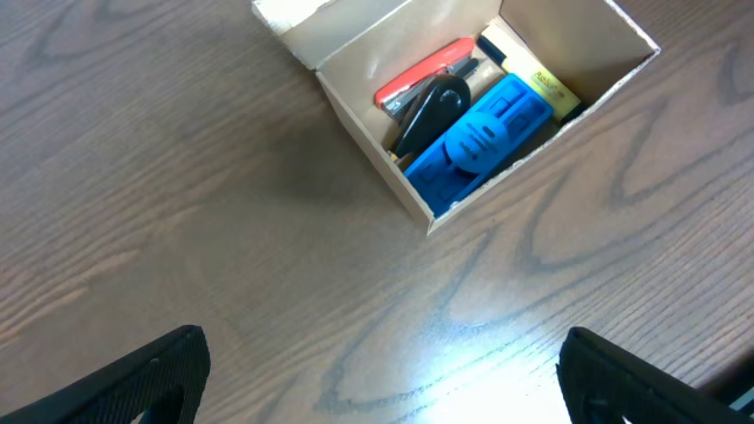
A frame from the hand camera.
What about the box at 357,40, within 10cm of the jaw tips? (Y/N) N
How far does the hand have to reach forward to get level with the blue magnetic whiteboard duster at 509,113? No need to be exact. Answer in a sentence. Moving straight along its axis, the tool tip reaches the level of the blue magnetic whiteboard duster at 509,113 after 26cm.
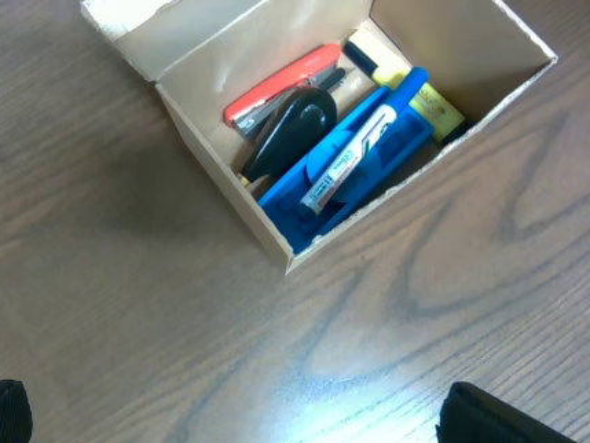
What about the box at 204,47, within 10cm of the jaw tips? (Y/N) N
